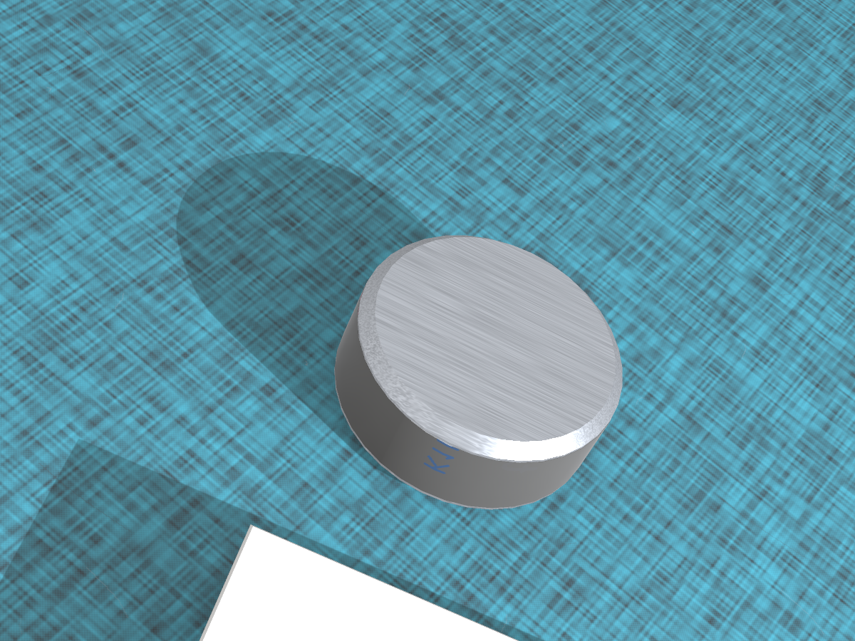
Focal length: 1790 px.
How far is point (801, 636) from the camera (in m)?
0.553
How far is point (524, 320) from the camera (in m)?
0.549
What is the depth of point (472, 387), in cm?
52.7
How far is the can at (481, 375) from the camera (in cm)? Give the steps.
Physical span ≈ 8.2 cm
Edges: (357, 304), (596, 441)
Span in pixels = √((596 − 357)² + (441 − 304)²) = 275 px
Distance from the camera = focal length × physical span / span in pixels = 1790 × 8.2 / 275 = 53.4 cm
